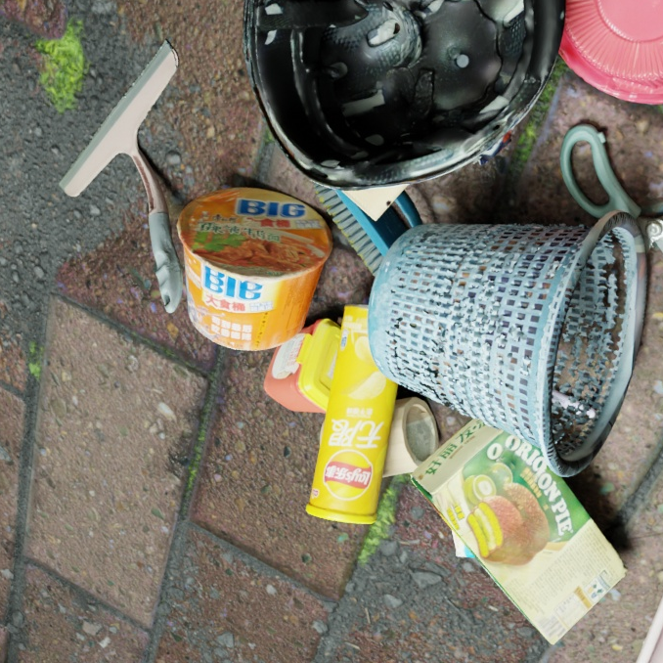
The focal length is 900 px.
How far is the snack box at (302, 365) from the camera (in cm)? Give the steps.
Edge pixels: (322, 318), (304, 412)
Real size ≈ 10.3 cm
Apparent size = √((322 − 304)² + (412 − 318)²) = 96 px
Depth = focal length × real size / apparent size = 900 × 10.3 / 96 = 96.6 cm
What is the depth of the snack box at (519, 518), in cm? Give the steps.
Edge pixels: (447, 440), (592, 608)
Real size ≈ 22.3 cm
Apparent size = √((592 − 447)² + (608 − 440)²) = 222 px
Depth = focal length × real size / apparent size = 900 × 22.3 / 222 = 90.4 cm
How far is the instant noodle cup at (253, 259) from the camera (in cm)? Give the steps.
Edge pixels: (253, 187), (253, 350)
Real size ≈ 16.6 cm
Apparent size = 350 − 187 = 163 px
Depth = focal length × real size / apparent size = 900 × 16.6 / 163 = 91.7 cm
